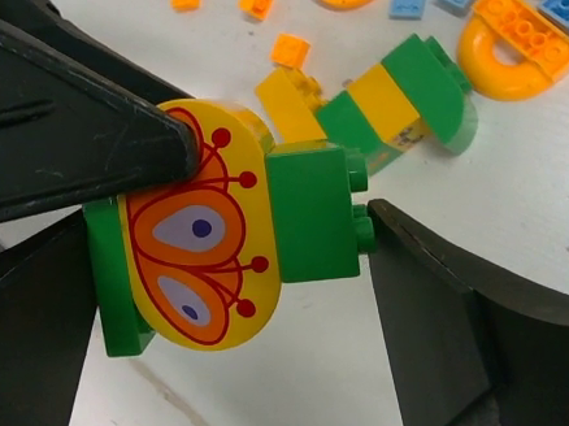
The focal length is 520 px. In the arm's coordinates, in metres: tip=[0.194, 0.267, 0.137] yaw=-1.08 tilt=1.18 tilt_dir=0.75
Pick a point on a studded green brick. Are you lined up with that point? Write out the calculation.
Studded green brick: at (321, 227)
Spot straight below the gripper: (237, 212)
Gap right in the picture ≈ 0.032 m
Gap up in the picture ≈ -0.007 m
Picture right, in the arm's axes = (cos(yaw), sin(yaw)) = (cos(-1.08), sin(-1.08)) = (0.471, -0.882)
Picture up, in the arm's axes = (-sin(yaw), cos(yaw)) = (0.882, 0.471)
Move = gap right * picture right + gap up * picture up = 0.032 * (0.471, -0.882) + (-0.007) * (0.882, 0.471) = (0.009, -0.032) m
Goal = tip + move = (0.194, 0.267) + (0.009, -0.032) = (0.203, 0.235) m
Length of the move = sqrt(0.009^2 + (-0.032)^2) = 0.033 m
Lined up (within 0.02 m)? 0.033 >= 0.02, so no
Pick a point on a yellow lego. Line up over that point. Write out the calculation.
Yellow lego: at (289, 96)
Spot straight below the gripper: (237, 212)
Gap right in the picture ≈ -0.026 m, ignoring height (the point only appears right of the landing spot because of the viewpoint)
Gap up in the picture ≈ 0.064 m
Picture right, in the arm's axes = (cos(yaw), sin(yaw)) = (cos(-1.08), sin(-1.08)) = (0.471, -0.882)
Picture up, in the arm's axes = (-sin(yaw), cos(yaw)) = (0.882, 0.471)
Move = gap right * picture right + gap up * picture up = -0.026 * (0.471, -0.882) + 0.064 * (0.882, 0.471) = (0.044, 0.053) m
Goal = tip + move = (0.194, 0.267) + (0.044, 0.053) = (0.238, 0.320) m
Length of the move = sqrt(0.044^2 + 0.053^2) = 0.069 m
Already lined up (within 0.02 m)? 0.069 >= 0.02, so no
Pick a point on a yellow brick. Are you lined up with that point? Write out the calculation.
Yellow brick: at (392, 117)
Spot straight below the gripper: (237, 212)
Gap right in the picture ≈ 0.022 m
Gap up in the picture ≈ 0.046 m
Picture right, in the arm's axes = (cos(yaw), sin(yaw)) = (cos(-1.08), sin(-1.08)) = (0.471, -0.882)
Picture up, in the arm's axes = (-sin(yaw), cos(yaw)) = (0.882, 0.471)
Move = gap right * picture right + gap up * picture up = 0.022 * (0.471, -0.882) + 0.046 * (0.882, 0.471) = (0.051, 0.002) m
Goal = tip + move = (0.194, 0.267) + (0.051, 0.002) = (0.245, 0.269) m
Length of the move = sqrt(0.051^2 + 0.002^2) = 0.051 m
Lined up (within 0.02 m)? 0.051 >= 0.02, so no
